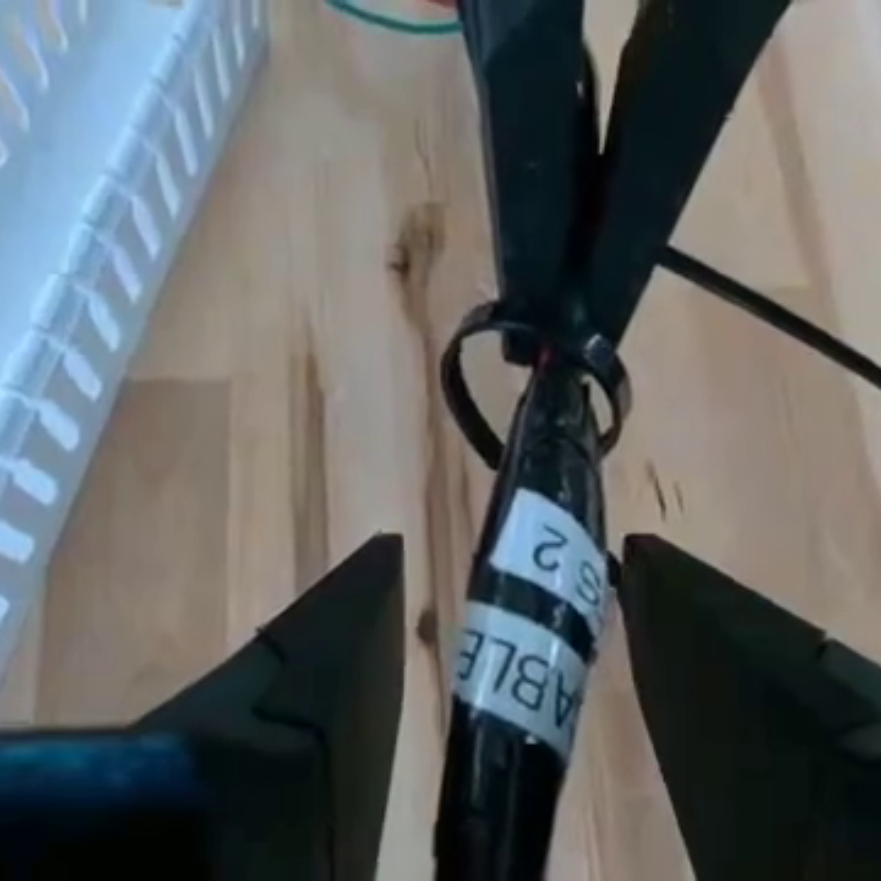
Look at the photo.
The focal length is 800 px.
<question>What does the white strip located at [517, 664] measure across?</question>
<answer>0.013 meters</answer>
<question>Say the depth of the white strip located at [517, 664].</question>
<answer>0.074 meters</answer>
